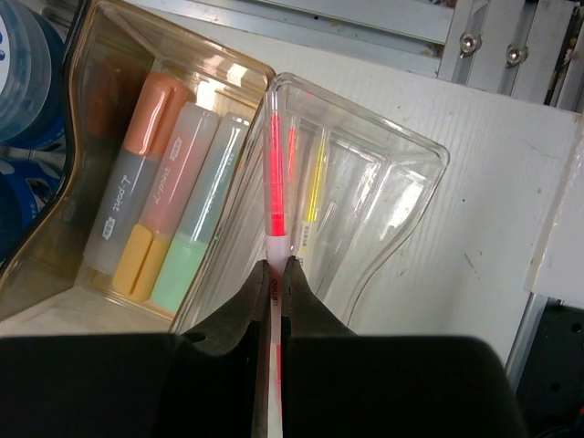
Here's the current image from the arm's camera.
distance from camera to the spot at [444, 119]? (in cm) approx. 21.1 cm
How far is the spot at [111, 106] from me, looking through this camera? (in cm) approx. 18.0 cm
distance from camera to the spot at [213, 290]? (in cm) approx. 22.3 cm
